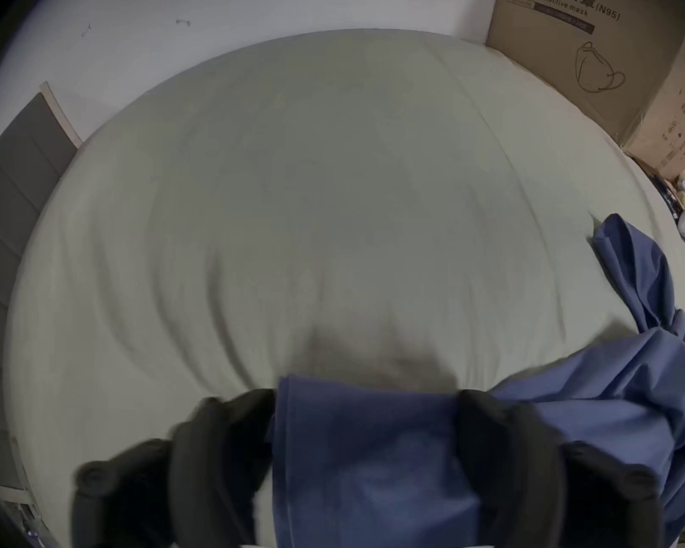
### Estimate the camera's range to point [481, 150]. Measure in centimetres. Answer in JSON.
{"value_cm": 15.3}

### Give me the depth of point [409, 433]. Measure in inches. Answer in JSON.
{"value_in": 3.4}

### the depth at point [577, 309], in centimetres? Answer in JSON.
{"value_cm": 9.4}

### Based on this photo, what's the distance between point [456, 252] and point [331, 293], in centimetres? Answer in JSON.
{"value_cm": 6.7}

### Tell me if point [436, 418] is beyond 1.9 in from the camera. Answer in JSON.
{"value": true}

